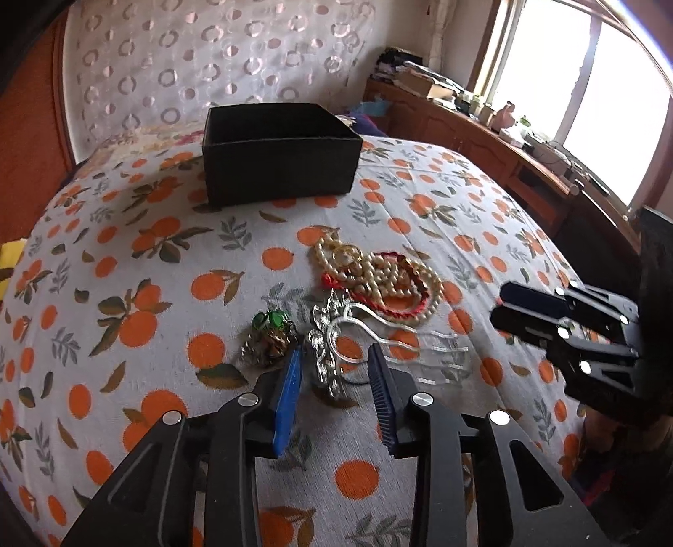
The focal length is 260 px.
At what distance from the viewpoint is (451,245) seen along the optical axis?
21.4 cm

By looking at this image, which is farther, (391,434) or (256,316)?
(256,316)

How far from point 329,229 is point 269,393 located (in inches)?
5.51

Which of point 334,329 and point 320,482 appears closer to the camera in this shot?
point 320,482

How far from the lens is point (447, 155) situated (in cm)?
38.5

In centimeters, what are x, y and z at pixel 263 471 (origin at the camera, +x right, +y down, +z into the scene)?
(-3.3, 8.3, 9.1)

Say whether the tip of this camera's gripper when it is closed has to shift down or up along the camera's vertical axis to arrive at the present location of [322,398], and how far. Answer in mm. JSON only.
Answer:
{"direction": "down", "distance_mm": 20}

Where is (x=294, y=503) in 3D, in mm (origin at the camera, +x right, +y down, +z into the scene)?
(-19, 97, 84)

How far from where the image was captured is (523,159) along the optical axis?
0.90 metres

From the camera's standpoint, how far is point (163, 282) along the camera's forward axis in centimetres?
14.0

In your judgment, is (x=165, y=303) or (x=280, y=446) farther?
(x=165, y=303)

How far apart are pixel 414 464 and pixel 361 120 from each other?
4.928 ft

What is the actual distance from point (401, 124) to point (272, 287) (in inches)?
75.15

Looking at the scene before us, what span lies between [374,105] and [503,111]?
0.91 meters

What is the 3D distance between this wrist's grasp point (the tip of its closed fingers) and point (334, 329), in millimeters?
16

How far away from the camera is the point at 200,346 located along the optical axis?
4.79 inches

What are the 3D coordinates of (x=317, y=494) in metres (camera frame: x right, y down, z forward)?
(-0.008, 0.094, 0.089)

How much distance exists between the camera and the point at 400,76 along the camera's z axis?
1434 mm

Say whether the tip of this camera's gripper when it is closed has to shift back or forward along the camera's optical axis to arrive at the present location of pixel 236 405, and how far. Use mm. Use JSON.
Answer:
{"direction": "back", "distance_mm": 58}

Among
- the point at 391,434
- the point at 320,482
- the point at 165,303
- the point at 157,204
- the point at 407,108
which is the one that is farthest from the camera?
the point at 407,108

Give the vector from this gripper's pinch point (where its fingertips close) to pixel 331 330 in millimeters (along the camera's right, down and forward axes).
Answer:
(-2, -11, 10)

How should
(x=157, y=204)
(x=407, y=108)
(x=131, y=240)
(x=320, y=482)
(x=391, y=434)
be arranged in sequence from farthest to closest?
1. (x=407, y=108)
2. (x=157, y=204)
3. (x=131, y=240)
4. (x=320, y=482)
5. (x=391, y=434)

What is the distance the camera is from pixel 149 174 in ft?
0.69

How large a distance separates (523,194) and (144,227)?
4.599 feet

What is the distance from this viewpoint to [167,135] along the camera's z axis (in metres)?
0.86

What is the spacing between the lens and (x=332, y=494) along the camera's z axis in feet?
0.29

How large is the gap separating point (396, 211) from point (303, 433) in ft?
0.65
